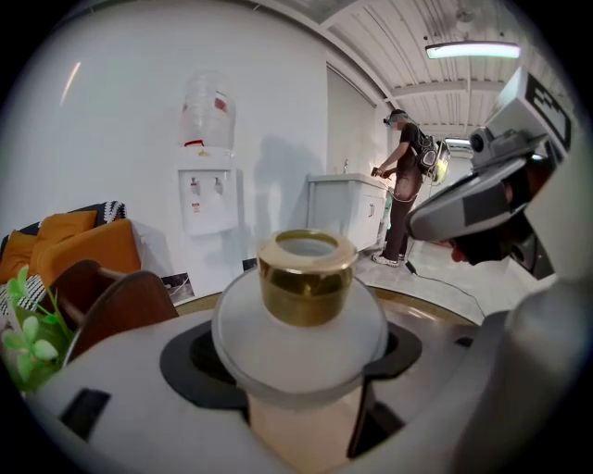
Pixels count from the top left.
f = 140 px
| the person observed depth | 38.9 in |
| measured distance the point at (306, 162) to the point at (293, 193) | 12.9 in |
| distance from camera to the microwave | Microwave not found |
